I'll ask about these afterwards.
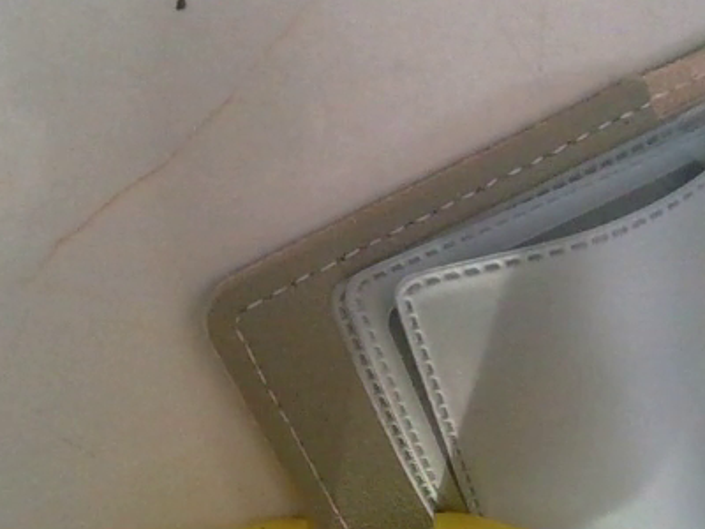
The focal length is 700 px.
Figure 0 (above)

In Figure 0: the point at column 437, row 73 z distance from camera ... 76 mm
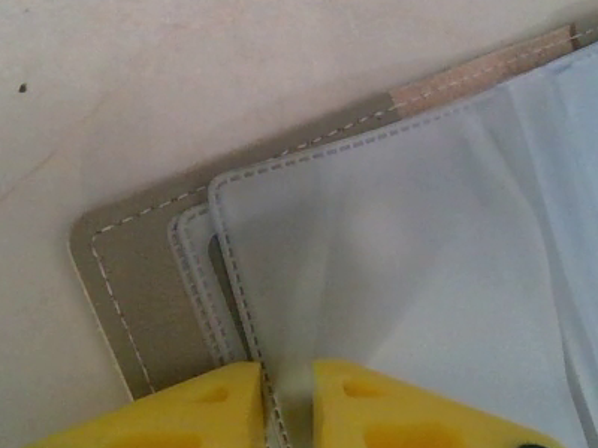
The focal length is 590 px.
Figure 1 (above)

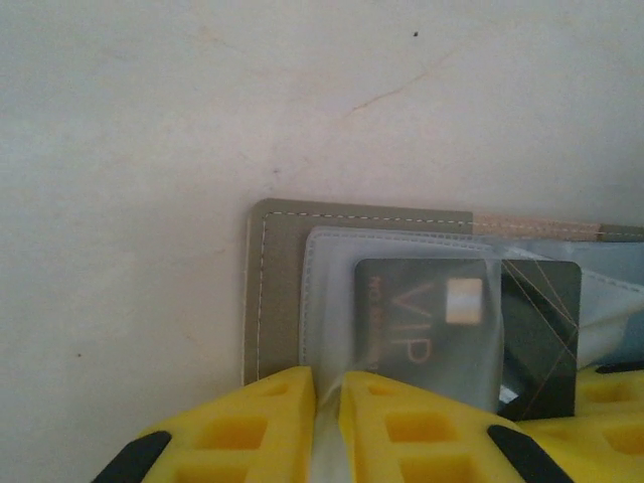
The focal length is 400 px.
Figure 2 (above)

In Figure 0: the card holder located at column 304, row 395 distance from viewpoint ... 80 mm
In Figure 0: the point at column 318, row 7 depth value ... 71 mm
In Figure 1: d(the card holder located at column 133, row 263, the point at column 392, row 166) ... 44 mm
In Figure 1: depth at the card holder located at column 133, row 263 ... 87 mm
